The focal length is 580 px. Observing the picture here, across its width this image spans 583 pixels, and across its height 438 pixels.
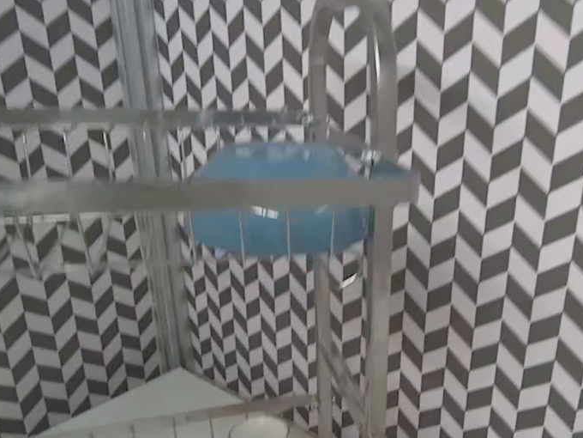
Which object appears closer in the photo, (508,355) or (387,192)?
(387,192)

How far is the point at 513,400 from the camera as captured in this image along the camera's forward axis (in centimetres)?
45.3

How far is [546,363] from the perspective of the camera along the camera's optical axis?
0.427 m

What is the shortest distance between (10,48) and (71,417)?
15.09 inches

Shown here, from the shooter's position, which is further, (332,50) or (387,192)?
(332,50)

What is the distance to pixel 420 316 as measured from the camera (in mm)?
512

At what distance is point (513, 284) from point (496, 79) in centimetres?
14.6

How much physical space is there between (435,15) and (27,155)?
0.410m

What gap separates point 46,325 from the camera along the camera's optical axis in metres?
0.713

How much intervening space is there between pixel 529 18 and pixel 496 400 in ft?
0.922

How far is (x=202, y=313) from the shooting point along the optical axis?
74.9cm

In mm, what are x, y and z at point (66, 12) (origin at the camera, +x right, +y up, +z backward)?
(-221, 189, -648)

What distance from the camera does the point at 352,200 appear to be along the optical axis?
0.268 metres

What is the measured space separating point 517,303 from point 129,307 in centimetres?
52.3

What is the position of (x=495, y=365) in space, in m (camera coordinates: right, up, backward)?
(0.175, -0.116, -0.460)

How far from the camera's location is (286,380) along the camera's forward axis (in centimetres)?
64.6

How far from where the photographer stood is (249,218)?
0.322 m

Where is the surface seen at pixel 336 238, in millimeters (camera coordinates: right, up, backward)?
(29, -12, -337)

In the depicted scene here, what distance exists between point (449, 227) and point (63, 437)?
440mm

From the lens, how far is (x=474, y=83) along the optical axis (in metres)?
0.430
